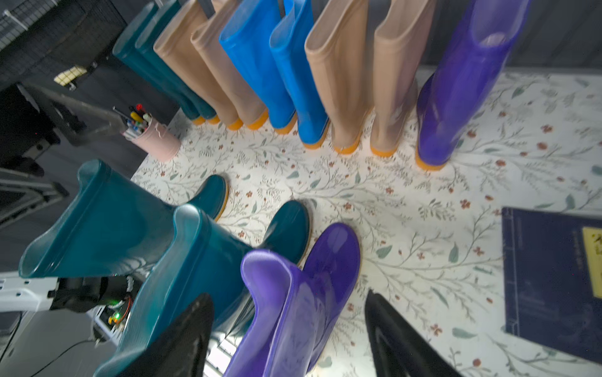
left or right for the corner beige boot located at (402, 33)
Right
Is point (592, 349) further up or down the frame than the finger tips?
Down
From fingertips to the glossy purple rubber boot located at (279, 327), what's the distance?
About 7.5cm
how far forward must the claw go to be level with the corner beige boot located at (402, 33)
About 22.1cm
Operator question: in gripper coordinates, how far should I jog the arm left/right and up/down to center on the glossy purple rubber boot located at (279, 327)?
Left: 1.0cm, down: 6.8cm
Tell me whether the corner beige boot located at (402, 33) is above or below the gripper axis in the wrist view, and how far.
Up: 12.4cm
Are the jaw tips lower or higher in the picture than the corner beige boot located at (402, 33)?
Lower
